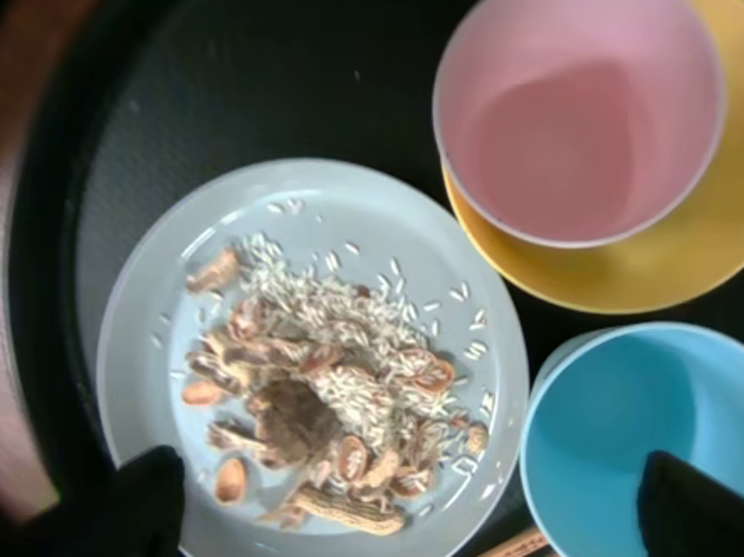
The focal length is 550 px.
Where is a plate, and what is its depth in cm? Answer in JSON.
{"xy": [363, 210], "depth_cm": 23.3}
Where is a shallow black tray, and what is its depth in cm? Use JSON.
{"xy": [224, 74], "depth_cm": 25.2}
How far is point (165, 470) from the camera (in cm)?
8.8
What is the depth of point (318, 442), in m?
0.214
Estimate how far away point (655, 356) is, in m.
0.215
